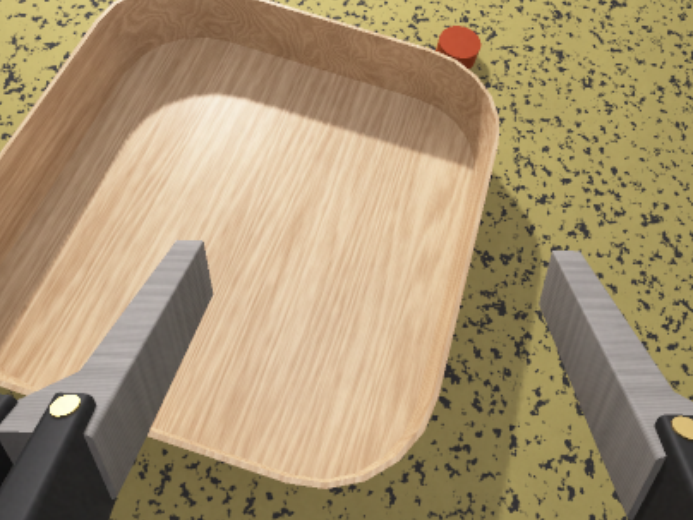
From the tray seen at <282, 210> to the cap seen at <460, 45> it is 16.3cm.
The straight-line distance between the surface at <258, 26> and the surface at <656, 320> is 28.9cm.
The distance between the lens and the surface at <170, 409> is 24.6cm.
From where the picture was taken, the tray seen at <282, 210> is about 28.7cm away.
Judging by eye, the cap seen at <460, 45> is 32.7cm from the camera.
